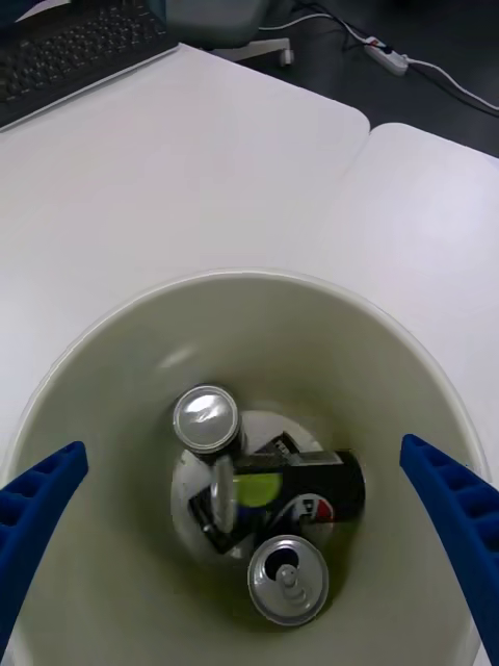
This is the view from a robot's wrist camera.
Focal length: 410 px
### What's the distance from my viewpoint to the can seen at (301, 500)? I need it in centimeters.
26.9 centimeters.

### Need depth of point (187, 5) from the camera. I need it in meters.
1.567 meters.

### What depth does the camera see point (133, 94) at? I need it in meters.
0.603 meters.

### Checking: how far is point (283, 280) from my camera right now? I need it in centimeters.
20.9 centimeters.

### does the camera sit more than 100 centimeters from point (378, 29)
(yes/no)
Yes.

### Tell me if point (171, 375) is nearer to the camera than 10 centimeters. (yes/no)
No.

